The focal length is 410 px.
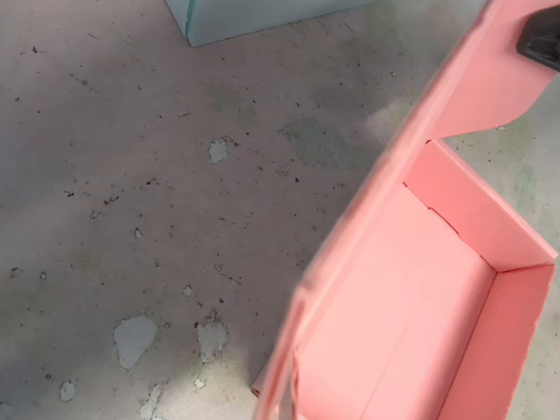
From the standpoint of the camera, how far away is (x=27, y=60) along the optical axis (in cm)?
20.9

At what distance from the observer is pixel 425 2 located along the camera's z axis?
1.083 ft

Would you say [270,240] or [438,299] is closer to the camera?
[270,240]

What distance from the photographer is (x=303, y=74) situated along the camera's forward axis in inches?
10.48

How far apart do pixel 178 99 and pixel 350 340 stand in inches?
6.22

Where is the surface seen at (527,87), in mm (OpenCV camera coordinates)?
(110, -50, 179)

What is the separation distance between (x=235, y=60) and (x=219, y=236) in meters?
0.104

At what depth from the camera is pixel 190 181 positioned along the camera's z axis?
220 mm

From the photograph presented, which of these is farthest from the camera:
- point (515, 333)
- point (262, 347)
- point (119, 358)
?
point (515, 333)

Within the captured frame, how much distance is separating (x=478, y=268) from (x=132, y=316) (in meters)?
0.218

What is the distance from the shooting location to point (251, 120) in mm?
243

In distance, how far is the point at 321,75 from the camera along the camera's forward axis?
0.889 feet

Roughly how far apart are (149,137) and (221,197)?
0.157ft

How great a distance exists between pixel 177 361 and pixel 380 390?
112mm

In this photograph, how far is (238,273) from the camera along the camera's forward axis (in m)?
0.215

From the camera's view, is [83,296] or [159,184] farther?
[159,184]

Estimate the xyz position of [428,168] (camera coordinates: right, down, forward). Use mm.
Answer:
(91, -23, 248)

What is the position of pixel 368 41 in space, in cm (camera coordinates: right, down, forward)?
(6.4, -11.2, 29.5)

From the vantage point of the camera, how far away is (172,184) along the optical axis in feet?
0.708

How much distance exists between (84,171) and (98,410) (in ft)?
0.339

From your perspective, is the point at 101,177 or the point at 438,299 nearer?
the point at 101,177

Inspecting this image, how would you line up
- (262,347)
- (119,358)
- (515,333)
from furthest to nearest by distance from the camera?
1. (515,333)
2. (262,347)
3. (119,358)

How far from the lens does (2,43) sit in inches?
8.14
